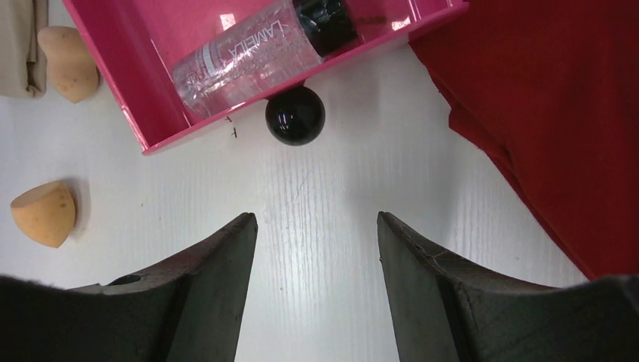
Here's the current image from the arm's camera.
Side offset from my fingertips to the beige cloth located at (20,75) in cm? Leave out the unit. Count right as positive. -25.0
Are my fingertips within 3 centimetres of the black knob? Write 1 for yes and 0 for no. 0
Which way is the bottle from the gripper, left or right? left
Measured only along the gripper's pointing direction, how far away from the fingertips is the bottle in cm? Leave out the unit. 5.5
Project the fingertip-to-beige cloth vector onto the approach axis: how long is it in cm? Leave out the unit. 16.1
